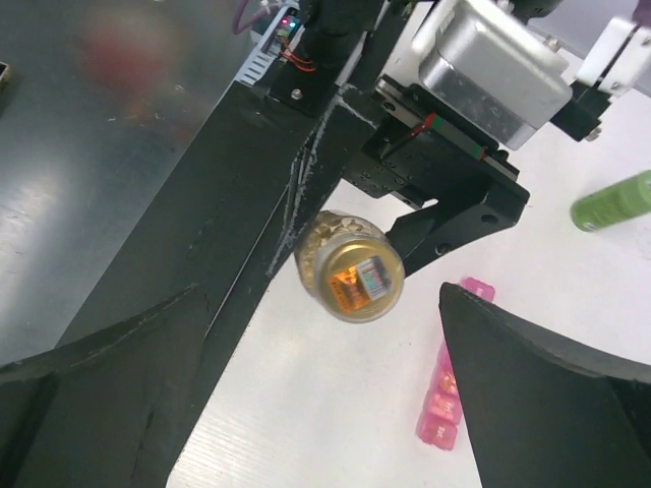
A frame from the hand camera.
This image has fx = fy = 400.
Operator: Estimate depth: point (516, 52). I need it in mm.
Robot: About 111 mm.
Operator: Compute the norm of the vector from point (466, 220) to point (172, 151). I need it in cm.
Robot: 39.2 cm or so.
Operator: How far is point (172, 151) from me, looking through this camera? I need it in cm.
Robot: Maybe 47.4 cm.
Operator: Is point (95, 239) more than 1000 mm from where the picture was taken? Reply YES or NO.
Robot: NO
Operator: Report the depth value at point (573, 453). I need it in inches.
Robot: That's 2.8 in.
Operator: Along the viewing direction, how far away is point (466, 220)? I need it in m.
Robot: 0.194 m or so.
